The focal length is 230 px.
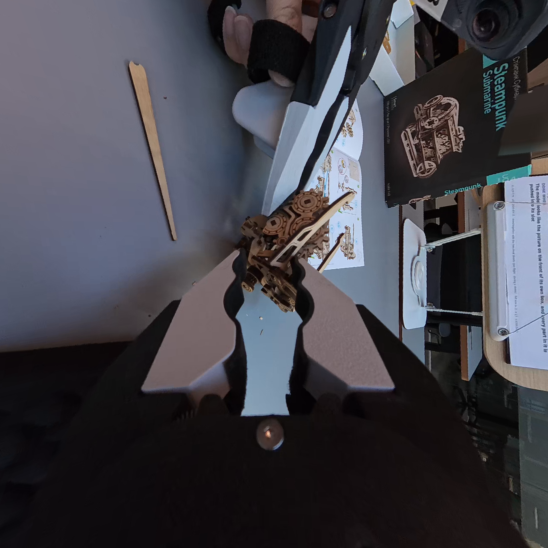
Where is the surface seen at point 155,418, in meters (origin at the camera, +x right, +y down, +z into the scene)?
(-0.029, 0.036, 0.057)

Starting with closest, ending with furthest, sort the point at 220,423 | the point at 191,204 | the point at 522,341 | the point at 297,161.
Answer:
the point at 220,423, the point at 297,161, the point at 191,204, the point at 522,341

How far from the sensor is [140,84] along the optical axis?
13.7 centimetres

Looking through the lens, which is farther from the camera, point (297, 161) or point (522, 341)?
point (522, 341)

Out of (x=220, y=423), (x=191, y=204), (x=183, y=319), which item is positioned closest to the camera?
(x=220, y=423)

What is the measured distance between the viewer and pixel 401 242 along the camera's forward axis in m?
0.463

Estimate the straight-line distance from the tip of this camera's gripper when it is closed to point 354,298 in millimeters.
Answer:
206

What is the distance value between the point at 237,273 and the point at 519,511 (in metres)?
5.092

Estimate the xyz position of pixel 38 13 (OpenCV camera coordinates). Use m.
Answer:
(-0.112, -0.123, 0.109)

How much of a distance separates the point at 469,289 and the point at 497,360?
101.2cm

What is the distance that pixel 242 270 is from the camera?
0.403 ft

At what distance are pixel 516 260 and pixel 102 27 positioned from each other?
52.2 centimetres

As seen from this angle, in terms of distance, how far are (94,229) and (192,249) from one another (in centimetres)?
5.4

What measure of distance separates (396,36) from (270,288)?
622 millimetres

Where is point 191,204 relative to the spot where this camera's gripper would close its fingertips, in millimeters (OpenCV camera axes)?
(-56, -35, 6)

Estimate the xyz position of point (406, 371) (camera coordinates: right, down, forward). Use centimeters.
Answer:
(3.9, 2.8, 6.7)

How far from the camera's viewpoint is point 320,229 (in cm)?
14.7

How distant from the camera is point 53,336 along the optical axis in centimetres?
11.0

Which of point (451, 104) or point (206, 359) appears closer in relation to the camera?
point (206, 359)

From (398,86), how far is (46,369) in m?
0.551

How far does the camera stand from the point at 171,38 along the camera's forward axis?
0.153 meters

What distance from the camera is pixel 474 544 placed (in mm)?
37

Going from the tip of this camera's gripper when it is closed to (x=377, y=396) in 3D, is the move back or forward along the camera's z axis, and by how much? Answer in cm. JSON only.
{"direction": "back", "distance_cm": 9.2}

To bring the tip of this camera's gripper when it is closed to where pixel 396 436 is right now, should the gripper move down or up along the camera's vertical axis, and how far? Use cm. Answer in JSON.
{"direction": "down", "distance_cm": 4.8}

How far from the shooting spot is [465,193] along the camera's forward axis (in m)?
1.390

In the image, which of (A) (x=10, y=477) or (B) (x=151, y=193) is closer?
(A) (x=10, y=477)

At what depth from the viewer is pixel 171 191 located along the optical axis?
150 millimetres
